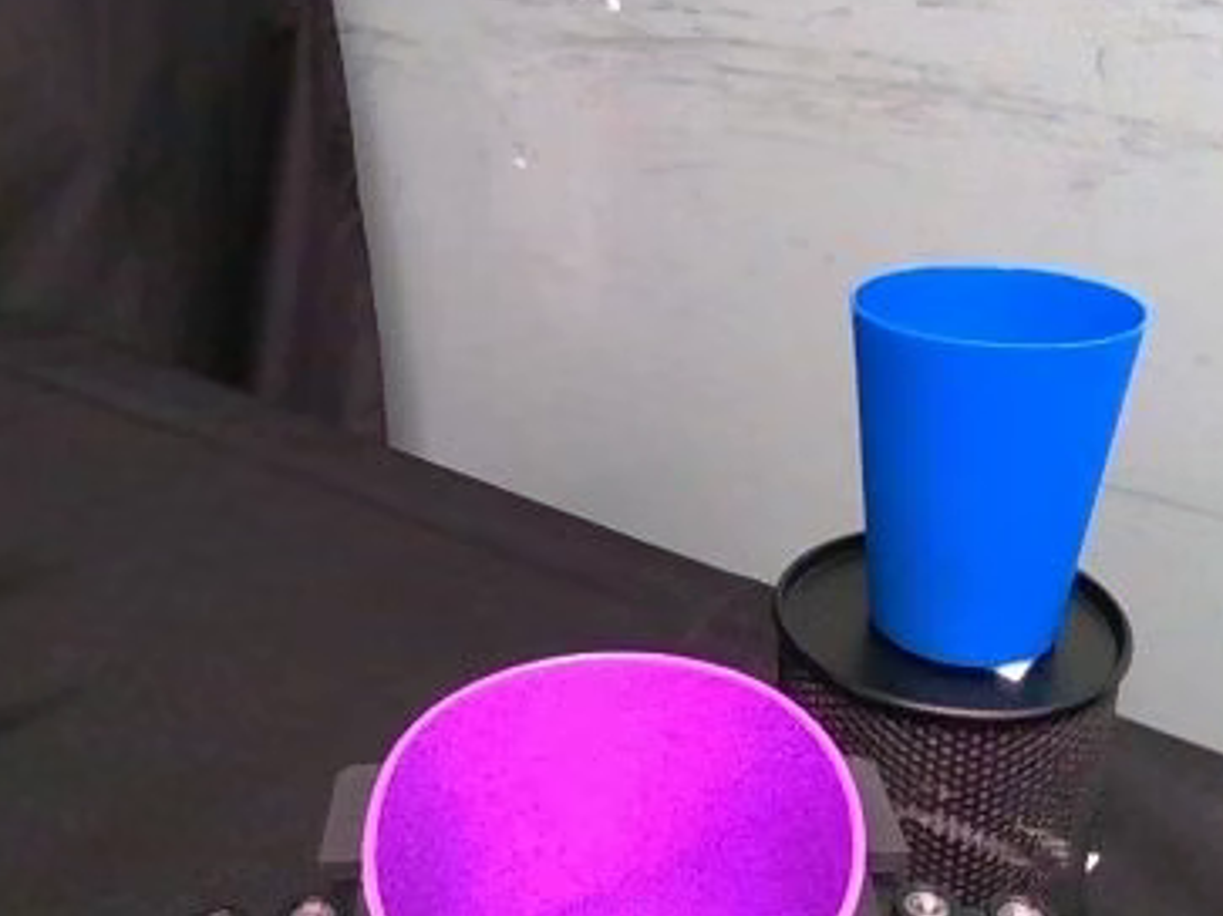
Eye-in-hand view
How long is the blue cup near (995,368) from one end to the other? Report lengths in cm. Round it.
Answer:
10 cm
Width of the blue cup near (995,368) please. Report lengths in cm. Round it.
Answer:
5 cm
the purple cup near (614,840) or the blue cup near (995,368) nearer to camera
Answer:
the purple cup
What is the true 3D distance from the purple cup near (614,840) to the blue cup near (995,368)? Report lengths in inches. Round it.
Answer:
6 in
